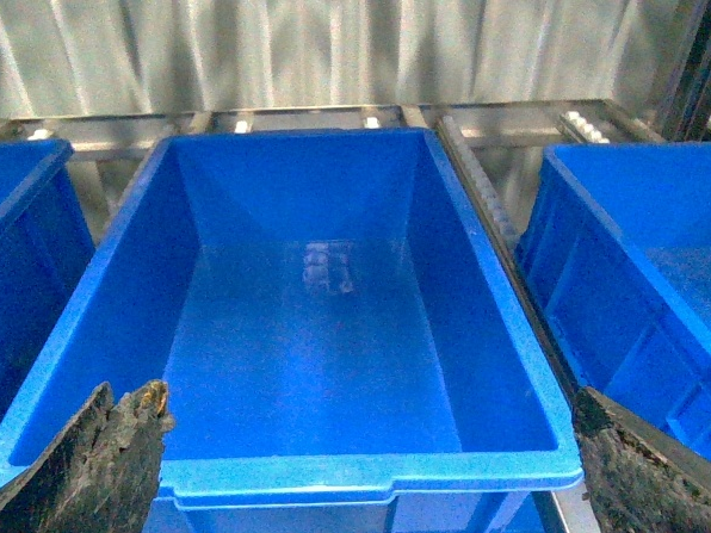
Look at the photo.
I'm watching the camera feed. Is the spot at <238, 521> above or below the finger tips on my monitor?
Below.

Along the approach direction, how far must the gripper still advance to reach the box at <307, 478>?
Around 9.8 centimetres.

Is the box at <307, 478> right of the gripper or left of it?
Left.

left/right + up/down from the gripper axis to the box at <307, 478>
Left by 2.1 centimetres, down by 14.9 centimetres.

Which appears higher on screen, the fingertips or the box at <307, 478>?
The fingertips.

